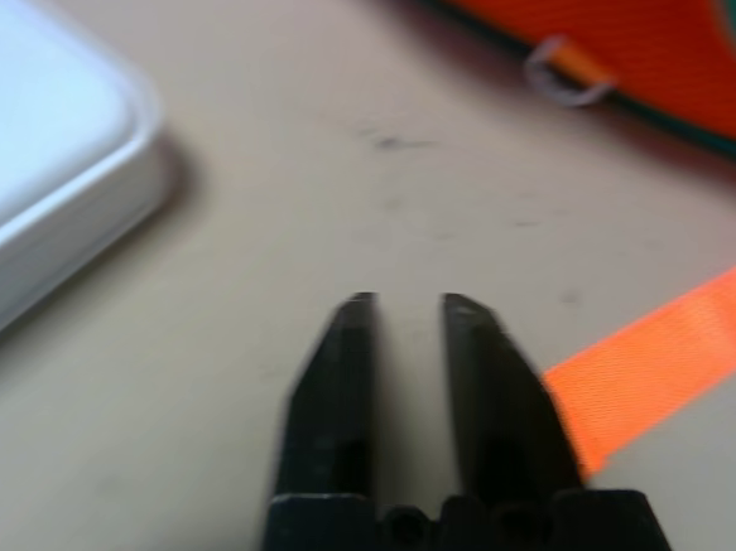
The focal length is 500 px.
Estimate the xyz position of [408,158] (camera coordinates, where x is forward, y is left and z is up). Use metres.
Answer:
(0.165, -0.013, 0.039)

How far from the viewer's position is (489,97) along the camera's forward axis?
7.32 inches

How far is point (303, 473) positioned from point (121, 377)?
67 mm

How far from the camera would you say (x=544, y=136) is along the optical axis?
0.182 m

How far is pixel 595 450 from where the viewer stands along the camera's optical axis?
0.131 meters

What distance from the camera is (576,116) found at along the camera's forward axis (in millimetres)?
190

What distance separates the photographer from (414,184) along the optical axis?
0.527 feet

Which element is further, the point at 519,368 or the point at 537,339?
the point at 537,339

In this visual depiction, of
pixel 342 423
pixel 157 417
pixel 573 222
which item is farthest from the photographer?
pixel 573 222

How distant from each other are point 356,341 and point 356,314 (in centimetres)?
1.4

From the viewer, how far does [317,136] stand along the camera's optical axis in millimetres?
163

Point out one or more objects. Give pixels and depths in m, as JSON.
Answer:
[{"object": "orange strap", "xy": [658, 359], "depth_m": 0.148}]

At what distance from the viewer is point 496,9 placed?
17.1 cm

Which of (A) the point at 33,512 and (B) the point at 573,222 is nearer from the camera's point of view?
(A) the point at 33,512

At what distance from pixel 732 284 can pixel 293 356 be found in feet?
0.486

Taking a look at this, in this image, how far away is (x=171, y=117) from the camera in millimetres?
155

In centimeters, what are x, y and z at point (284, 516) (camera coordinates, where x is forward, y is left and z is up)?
(6.0, 1.0, -3.0)

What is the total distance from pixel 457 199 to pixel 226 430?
98 mm
